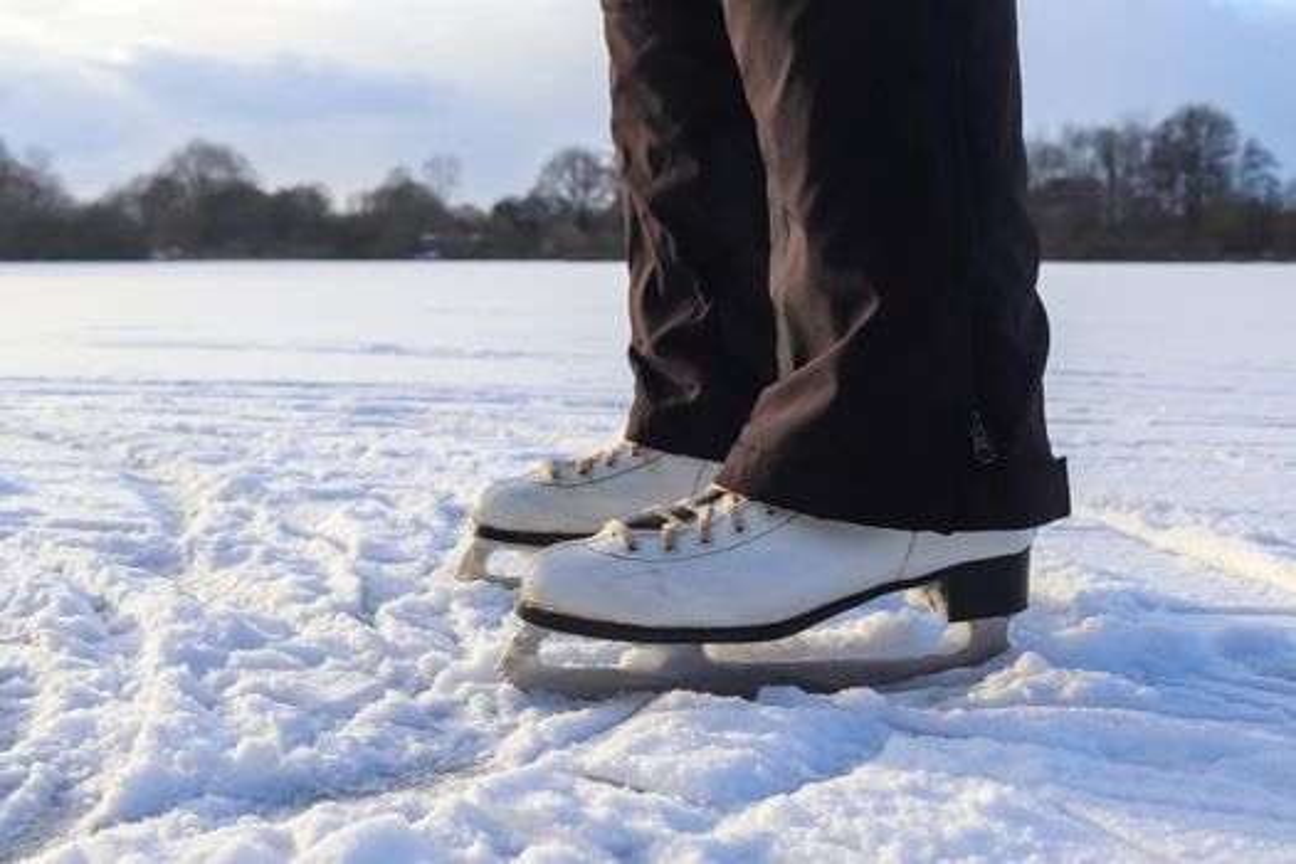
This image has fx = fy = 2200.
What's the distance to the white ice skate at (x=754, y=596) from the camera position? Answer in m. -> 1.162m
What is the true 3D distance from the white shoelace at (x=685, y=519) to the trouser hem at (x=902, y=492)? Answer in m. -> 0.125m
Let me know the depth of the point at (x=657, y=282). Answer in m. -> 1.423m
